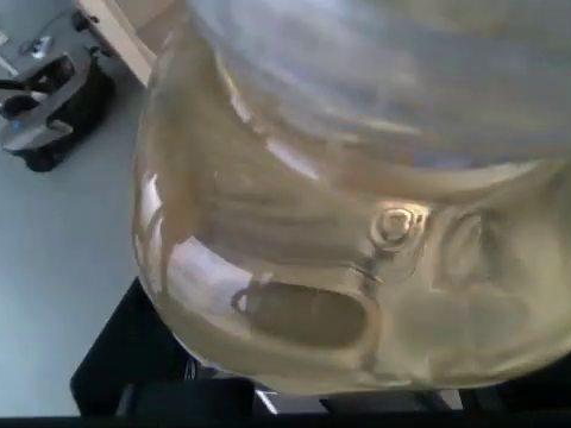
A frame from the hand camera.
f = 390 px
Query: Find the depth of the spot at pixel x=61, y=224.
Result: It's 1.70 meters away.
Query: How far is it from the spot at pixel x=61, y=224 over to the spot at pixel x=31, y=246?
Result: Just about 0.16 meters.
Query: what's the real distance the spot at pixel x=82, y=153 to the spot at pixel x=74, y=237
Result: Roughly 0.50 meters.
